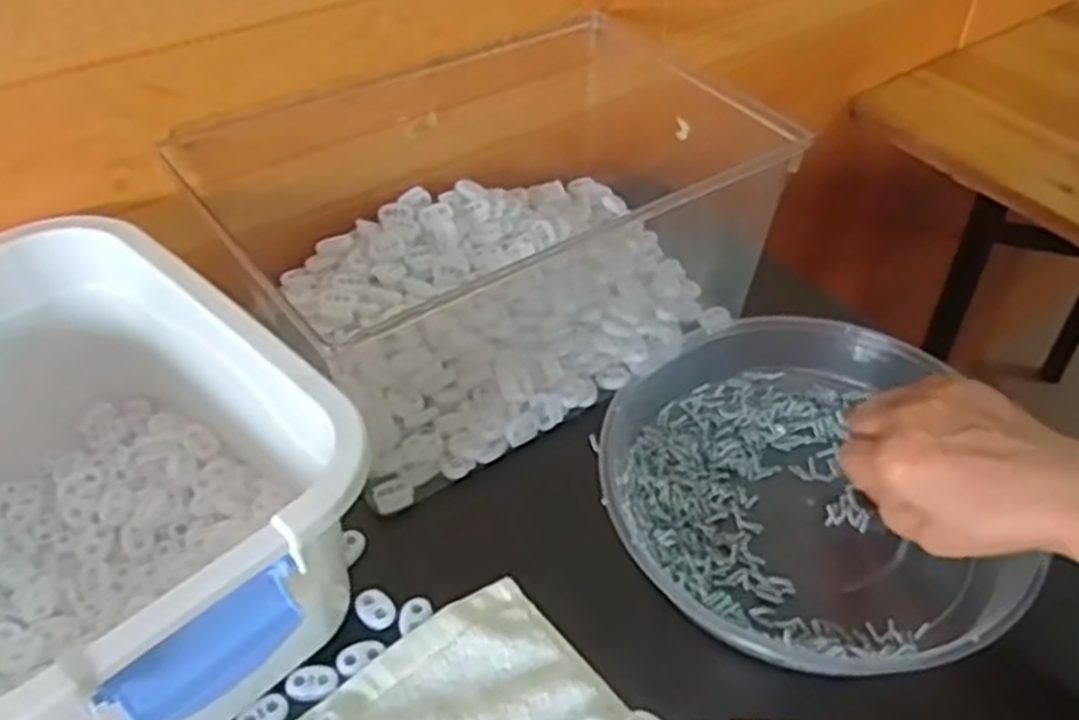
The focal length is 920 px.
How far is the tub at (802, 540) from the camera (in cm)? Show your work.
Edge pixels: (630, 557), (1049, 557)
Actual size ≈ 23.2 cm
Apparent size = 1049 - 630 = 419 px
Distance from the camera = focal length * actual size / apparent size = 920 * 23.2 / 419 = 50.9 cm
